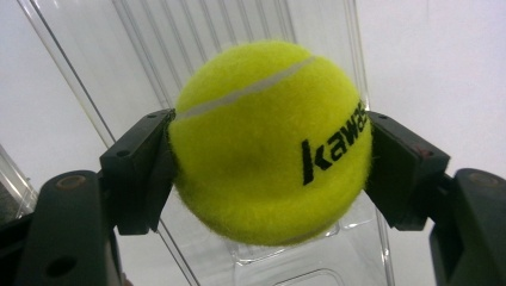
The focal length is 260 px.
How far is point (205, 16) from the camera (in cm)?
15.3
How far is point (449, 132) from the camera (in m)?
0.185
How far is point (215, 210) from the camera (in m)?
0.082
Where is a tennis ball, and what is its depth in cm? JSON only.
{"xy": [269, 128], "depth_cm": 7.3}
